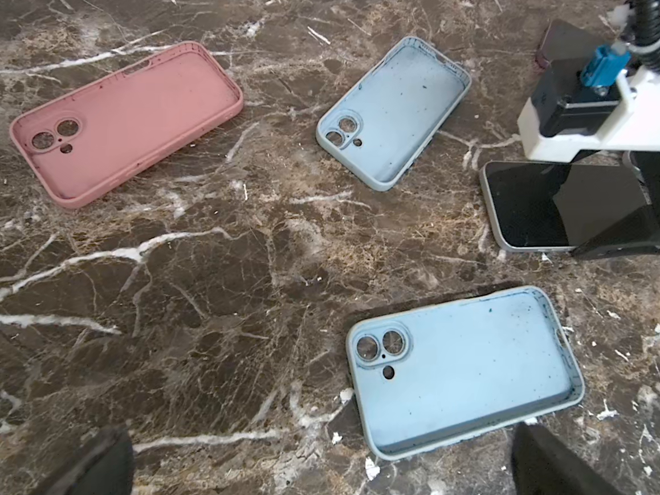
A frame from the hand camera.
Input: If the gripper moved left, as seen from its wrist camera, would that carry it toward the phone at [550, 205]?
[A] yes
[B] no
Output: [B]
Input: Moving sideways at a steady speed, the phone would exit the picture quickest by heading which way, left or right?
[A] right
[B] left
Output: [A]
